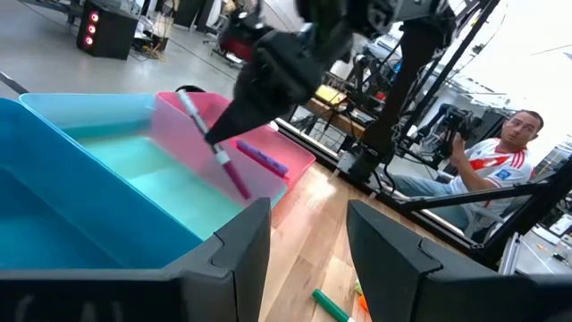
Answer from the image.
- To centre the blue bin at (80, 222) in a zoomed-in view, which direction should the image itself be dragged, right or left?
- Right
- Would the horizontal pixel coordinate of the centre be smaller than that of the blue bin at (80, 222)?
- No
